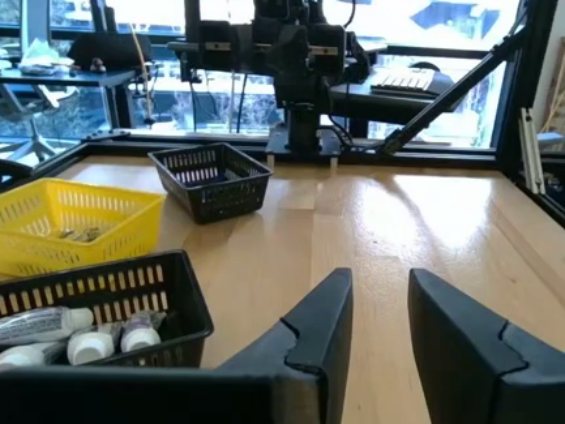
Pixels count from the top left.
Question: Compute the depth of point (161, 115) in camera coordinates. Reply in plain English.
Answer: The camera is separated from point (161, 115) by 111.1 inches.

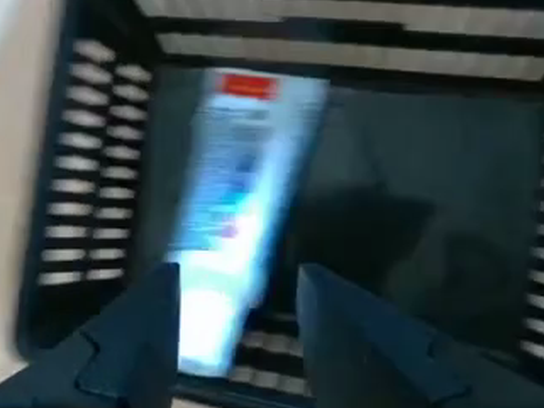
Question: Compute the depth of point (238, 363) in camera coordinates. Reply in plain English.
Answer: The camera is separated from point (238, 363) by 5.9 inches.

